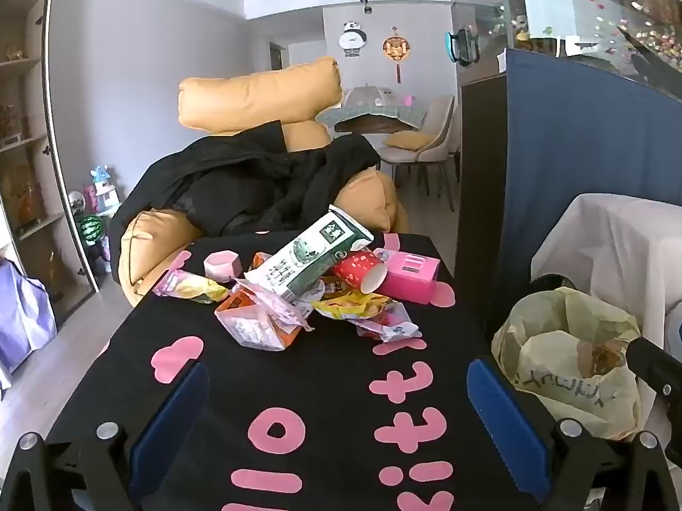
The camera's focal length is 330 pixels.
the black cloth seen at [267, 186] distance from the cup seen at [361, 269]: 20.9 in.
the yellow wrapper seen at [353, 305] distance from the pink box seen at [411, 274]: 4.5 in.
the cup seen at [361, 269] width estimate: 2.5 in.
